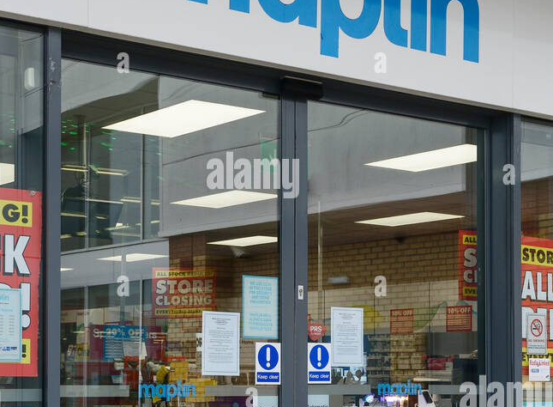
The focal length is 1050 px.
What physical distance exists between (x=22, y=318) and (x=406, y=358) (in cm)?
226

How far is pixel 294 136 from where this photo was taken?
17.6 feet

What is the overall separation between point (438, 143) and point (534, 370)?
146 cm

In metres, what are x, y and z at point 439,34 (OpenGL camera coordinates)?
(0.89, 0.92, -5.75)

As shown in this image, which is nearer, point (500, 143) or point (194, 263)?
point (194, 263)

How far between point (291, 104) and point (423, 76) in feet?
2.62

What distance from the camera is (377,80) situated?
18.0 feet

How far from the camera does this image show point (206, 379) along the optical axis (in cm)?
500

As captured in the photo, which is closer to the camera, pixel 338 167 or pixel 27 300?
pixel 27 300

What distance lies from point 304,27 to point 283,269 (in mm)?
1205

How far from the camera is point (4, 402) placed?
4.30 meters

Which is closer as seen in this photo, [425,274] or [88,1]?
[88,1]

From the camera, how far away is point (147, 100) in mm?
4911

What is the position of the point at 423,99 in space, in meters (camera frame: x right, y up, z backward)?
(0.82, 0.58, -5.84)

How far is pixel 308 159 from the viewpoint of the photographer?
17.8 feet

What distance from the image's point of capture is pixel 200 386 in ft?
16.3

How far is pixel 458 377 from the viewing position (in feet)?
19.7

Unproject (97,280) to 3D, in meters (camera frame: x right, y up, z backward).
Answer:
(-0.80, -0.34, -4.67)

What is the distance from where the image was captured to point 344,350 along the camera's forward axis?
547cm

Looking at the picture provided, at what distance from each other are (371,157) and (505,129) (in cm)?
96

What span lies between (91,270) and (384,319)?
175cm
